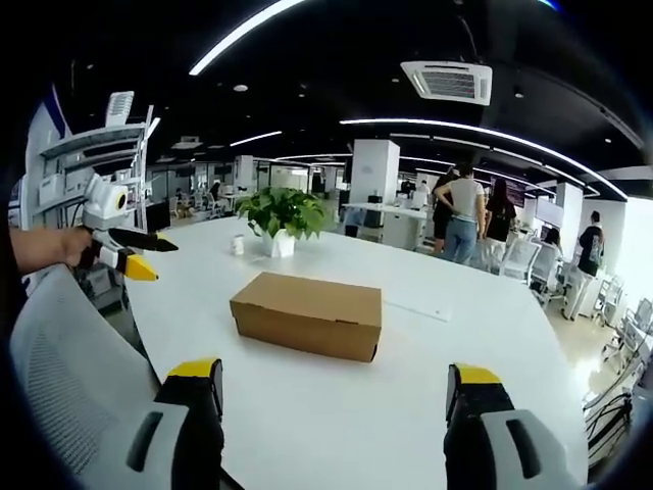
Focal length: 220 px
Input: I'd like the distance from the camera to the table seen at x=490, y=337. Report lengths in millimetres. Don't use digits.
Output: Four hundred forty-six millimetres.
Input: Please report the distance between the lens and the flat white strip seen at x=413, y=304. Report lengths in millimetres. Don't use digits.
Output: Six hundred twelve millimetres.
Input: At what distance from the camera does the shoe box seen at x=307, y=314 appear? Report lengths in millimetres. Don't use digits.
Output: Three hundred seventy-six millimetres.
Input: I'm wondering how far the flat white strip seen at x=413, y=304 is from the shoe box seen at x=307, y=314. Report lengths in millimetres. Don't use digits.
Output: Three hundred seventy-four millimetres.
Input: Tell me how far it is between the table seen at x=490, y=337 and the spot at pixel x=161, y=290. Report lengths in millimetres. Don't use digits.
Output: One thousand five millimetres.
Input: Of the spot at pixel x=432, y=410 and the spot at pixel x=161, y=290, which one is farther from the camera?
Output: The spot at pixel x=161, y=290.
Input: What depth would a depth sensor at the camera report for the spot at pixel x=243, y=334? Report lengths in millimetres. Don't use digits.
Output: Four hundred twenty-five millimetres.
